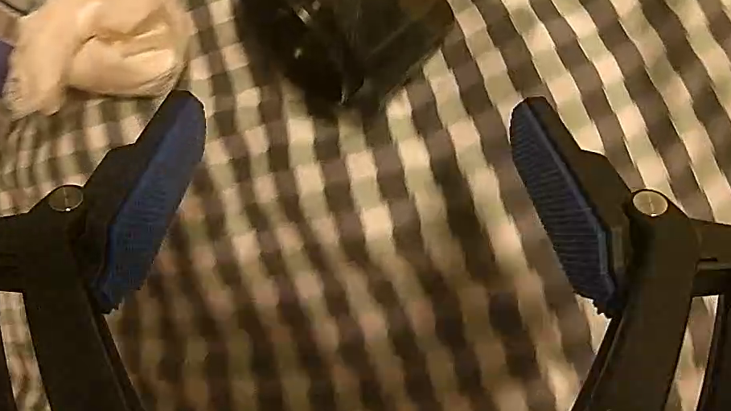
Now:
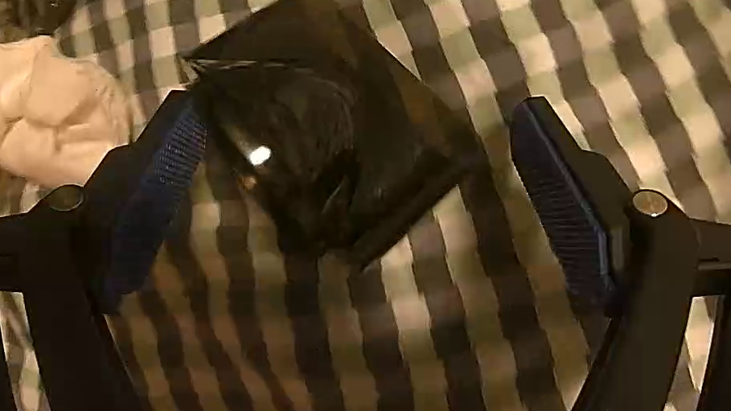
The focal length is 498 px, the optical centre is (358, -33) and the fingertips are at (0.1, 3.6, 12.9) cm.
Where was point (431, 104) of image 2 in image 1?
out of view
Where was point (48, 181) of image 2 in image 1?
[112, 89]
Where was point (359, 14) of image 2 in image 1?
out of view
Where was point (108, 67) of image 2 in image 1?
out of view
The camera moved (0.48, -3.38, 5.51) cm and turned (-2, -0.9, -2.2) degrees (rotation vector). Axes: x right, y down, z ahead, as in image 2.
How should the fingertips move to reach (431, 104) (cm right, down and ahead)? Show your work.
Match in image 1: out of view, so can't triangulate
Depth by eye: about 12.2 cm
Right of the camera = (x - centre x) * depth / focal length = (431 - 358) * 12.2 / 498 = 1.8 cm
Down from the camera = (y - centre y) * depth / focal length = (104 - (-33)) * 12.2 / 498 = 3.4 cm
From the fingertips = (right, down, depth) - fingertips = (1.8, 3.4, 12.2) - (0.1, 3.6, 12.9) = (1.7, -0.2, -0.7) cm
Would closing now pinch that exact spot? yes
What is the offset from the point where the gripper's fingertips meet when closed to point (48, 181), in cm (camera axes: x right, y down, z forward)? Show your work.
Match in image 1: (112, 89)
Lens distortion: too large to triangulate
Depth by eye: about 13.2 cm
Right of the camera: about -10.4 cm
Down from the camera: about 7.2 cm
From the fingertips = (right, down, depth) - fingertips = (-10.4, 7.2, 13.2) - (0.1, 3.6, 12.9) = (-10.5, 3.6, 0.3) cm
Would closing now pinch that exact spot? no
